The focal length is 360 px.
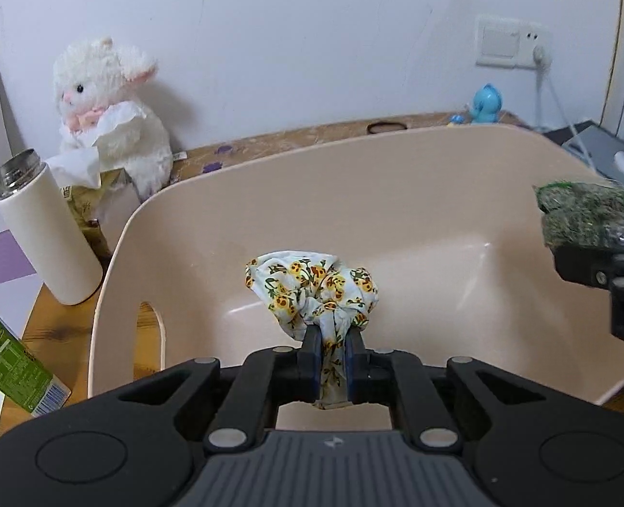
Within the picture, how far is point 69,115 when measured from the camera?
34.6 centimetres

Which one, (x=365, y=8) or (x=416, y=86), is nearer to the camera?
(x=365, y=8)

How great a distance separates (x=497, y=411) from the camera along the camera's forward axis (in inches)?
2.45

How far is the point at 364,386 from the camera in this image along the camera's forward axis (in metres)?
0.096

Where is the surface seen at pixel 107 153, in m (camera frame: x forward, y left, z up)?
(0.359, 0.242, 0.114)

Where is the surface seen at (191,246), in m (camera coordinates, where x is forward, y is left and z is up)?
(0.239, 0.084, 0.005)

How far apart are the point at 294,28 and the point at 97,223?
14.24 inches

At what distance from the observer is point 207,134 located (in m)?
0.520

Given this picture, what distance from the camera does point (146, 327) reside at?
28.2 centimetres

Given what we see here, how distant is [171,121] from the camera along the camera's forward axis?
0.493m

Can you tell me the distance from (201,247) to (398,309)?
0.499 feet

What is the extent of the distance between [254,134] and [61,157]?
11.86 inches

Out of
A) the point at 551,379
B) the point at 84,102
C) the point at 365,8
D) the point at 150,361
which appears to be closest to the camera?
the point at 551,379

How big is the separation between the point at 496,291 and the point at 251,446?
0.847ft

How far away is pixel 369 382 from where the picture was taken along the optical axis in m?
0.096

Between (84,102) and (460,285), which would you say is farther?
(84,102)

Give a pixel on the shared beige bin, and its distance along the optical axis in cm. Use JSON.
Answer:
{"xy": [431, 182], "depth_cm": 25.9}

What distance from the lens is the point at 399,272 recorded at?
0.288 m
